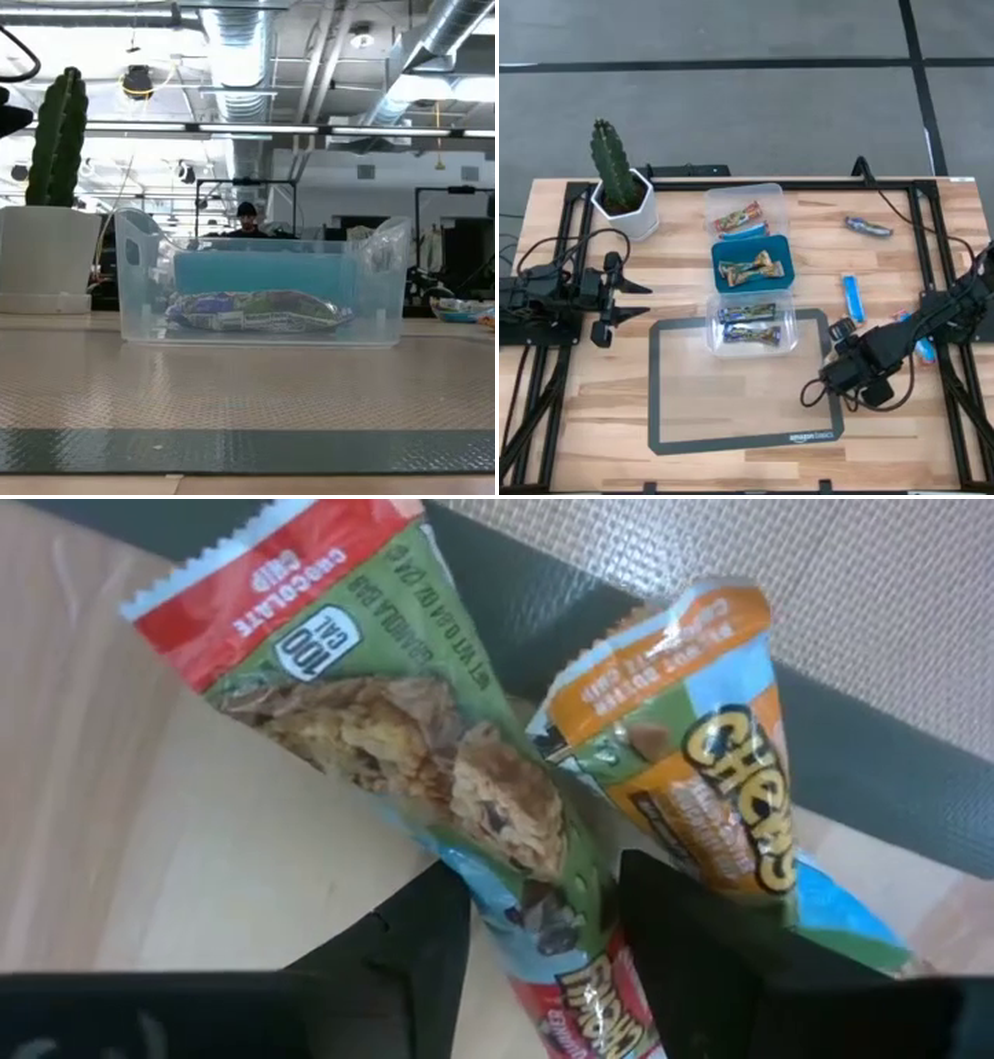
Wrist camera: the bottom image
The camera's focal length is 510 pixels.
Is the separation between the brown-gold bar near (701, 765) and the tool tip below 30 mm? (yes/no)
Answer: No
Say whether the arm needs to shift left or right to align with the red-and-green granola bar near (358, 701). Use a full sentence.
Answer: For alignment with the red-and-green granola bar near (358, 701), the direction of travel is left.
